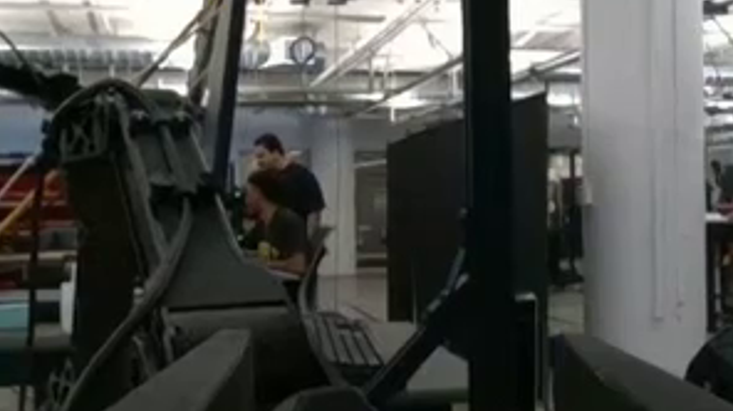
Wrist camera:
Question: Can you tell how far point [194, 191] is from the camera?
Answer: 411 mm from the camera.

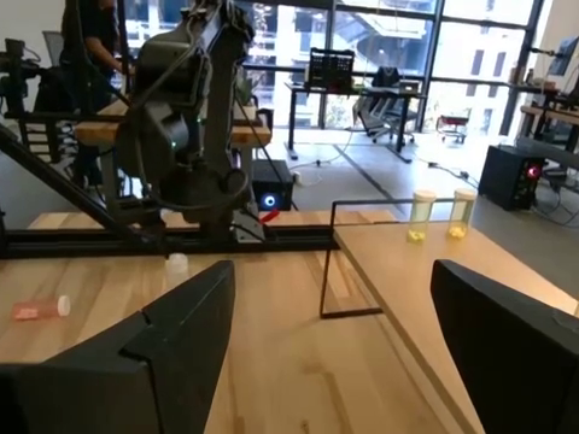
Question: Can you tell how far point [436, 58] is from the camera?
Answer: 4705 mm from the camera.

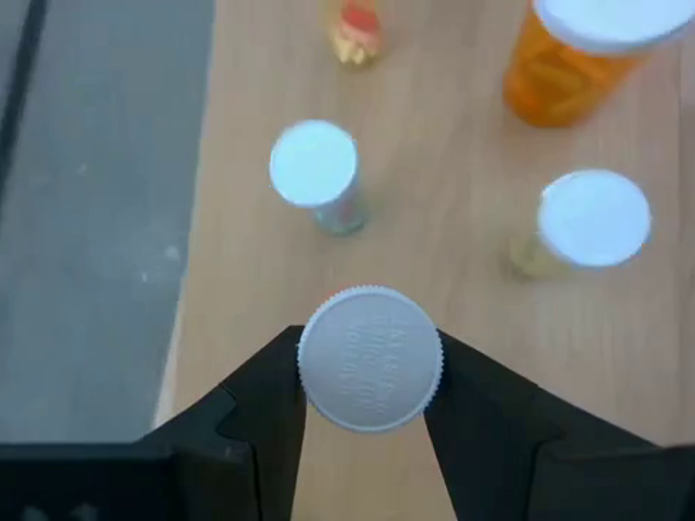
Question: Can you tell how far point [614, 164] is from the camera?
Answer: 188 mm from the camera.

